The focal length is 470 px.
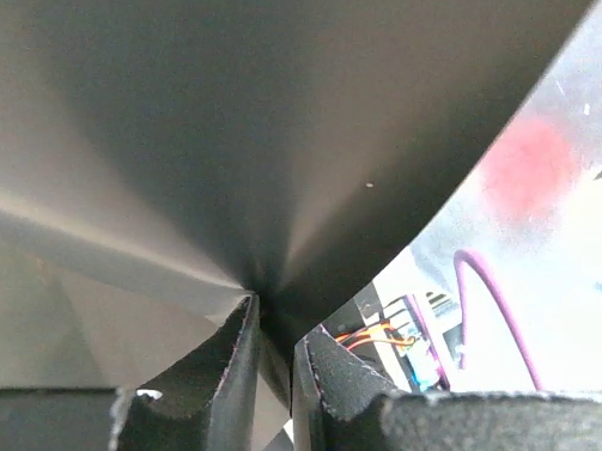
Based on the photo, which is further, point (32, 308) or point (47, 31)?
point (32, 308)

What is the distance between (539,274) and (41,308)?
1.086 feet

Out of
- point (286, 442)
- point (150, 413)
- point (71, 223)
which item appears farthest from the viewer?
point (286, 442)

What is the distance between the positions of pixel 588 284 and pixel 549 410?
1.242 ft

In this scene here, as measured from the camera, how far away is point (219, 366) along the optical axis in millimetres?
88

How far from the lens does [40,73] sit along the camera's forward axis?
7.51 inches

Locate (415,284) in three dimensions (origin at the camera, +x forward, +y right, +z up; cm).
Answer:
(31.5, 7.6, -3.9)

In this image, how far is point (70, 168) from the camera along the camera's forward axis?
211 mm

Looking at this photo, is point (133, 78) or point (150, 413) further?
point (133, 78)

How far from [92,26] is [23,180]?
3.25 inches

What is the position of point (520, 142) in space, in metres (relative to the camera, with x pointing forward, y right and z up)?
(0.321, 0.145, 0.054)

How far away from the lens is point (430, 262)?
0.317 metres

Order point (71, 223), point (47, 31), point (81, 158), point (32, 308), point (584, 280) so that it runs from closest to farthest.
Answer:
point (47, 31) < point (81, 158) < point (71, 223) < point (32, 308) < point (584, 280)

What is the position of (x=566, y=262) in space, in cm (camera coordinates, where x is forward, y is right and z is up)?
(34.8, 19.3, -2.7)

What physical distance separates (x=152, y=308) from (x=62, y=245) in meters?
0.061

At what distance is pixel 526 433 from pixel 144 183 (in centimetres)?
19.9

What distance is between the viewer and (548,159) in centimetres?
32.8

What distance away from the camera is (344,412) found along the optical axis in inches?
2.44

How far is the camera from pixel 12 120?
20.1 centimetres

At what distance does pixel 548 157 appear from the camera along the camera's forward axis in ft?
1.073

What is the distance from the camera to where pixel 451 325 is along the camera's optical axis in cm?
32.8

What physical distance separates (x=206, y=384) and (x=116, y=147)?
154 millimetres

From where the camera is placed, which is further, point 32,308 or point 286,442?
point 286,442
